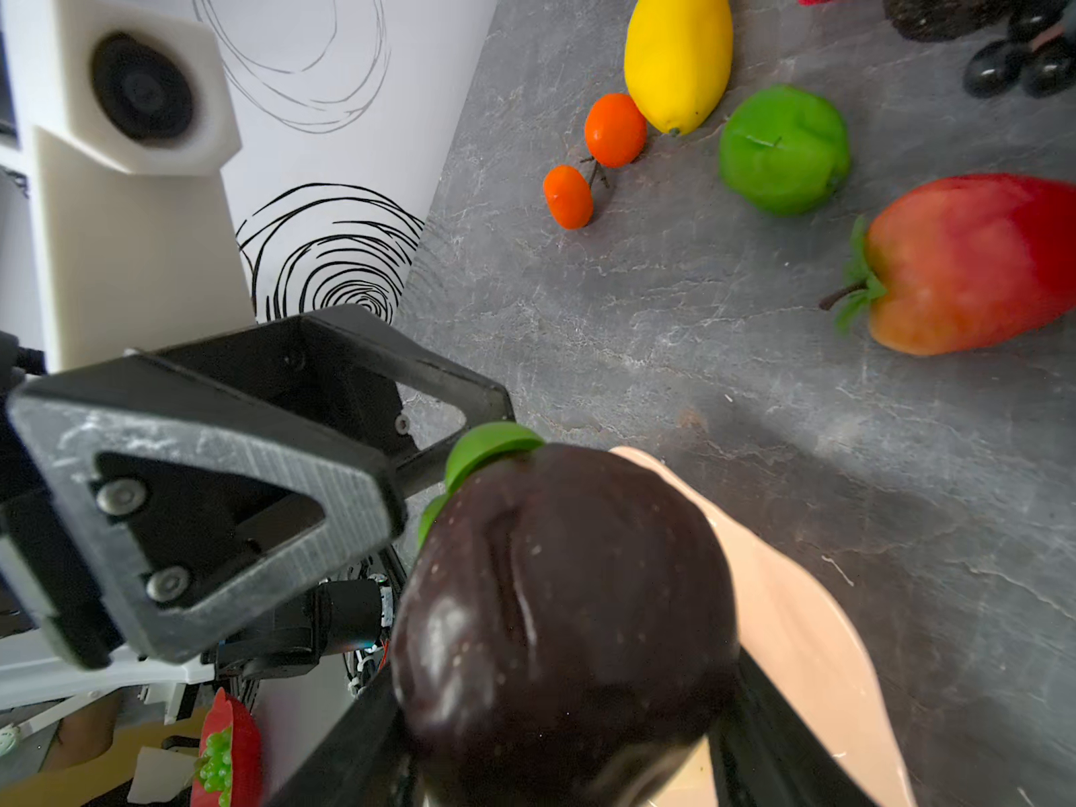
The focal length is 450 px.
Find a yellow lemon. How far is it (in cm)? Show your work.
Position in the image: (680, 31)
Edges: (625, 67), (730, 67)
Size in pixels = 730 - 625 = 105 px
Real size ≈ 6.1 cm
Distance = focal length * real size / size in pixels = 450 * 6.1 / 105 = 26.1 cm
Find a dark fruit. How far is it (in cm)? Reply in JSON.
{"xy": [994, 68], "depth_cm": 17.7}
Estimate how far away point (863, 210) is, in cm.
21.5
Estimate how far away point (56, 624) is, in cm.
10.4
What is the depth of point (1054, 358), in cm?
16.1
